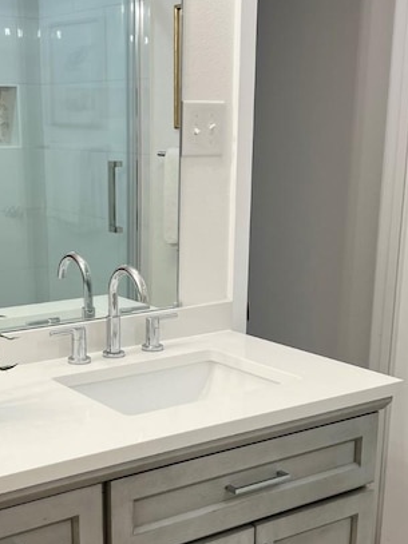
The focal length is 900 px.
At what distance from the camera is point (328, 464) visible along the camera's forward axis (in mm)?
1842

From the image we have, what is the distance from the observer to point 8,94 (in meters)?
1.93

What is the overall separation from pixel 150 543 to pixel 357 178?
5.31 feet

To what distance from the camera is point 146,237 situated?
7.24ft

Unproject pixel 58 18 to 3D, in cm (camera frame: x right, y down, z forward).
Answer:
(-32, -55, 199)

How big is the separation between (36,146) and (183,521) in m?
0.90

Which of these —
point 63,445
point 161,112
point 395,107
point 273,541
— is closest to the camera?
point 63,445

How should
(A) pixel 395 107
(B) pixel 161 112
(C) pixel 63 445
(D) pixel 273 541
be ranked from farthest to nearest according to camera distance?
1. (A) pixel 395 107
2. (B) pixel 161 112
3. (D) pixel 273 541
4. (C) pixel 63 445

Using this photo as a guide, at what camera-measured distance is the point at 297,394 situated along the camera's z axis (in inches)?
70.1

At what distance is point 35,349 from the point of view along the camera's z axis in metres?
1.98

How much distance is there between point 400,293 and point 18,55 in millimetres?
1318

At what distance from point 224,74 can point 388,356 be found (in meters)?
1.02

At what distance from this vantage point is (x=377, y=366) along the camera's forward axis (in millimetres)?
2762

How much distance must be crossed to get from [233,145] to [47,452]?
43.1 inches

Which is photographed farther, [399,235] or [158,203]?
[399,235]

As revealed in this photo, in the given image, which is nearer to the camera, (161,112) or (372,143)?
(161,112)

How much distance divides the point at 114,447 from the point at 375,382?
0.65 metres

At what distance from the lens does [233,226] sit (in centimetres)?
231

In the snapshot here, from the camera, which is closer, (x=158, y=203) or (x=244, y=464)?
(x=244, y=464)

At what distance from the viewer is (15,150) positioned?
196 centimetres

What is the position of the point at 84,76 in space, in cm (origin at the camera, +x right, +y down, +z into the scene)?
(-27, -44, 206)

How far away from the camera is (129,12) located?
6.90ft

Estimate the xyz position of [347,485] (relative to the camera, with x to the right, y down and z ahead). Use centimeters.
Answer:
(30, 45, 188)
